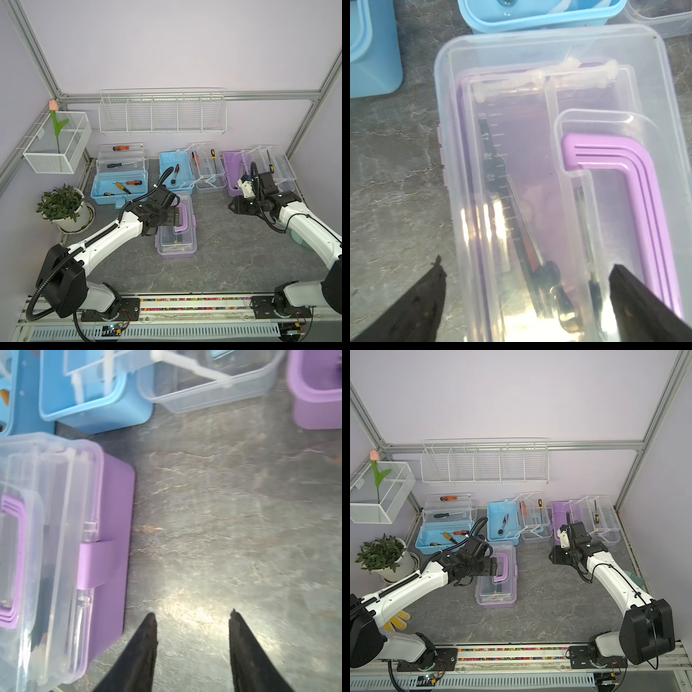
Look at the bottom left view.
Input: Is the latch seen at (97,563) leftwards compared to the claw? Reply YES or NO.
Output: YES.
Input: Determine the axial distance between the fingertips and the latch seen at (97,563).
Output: 10.7 cm.
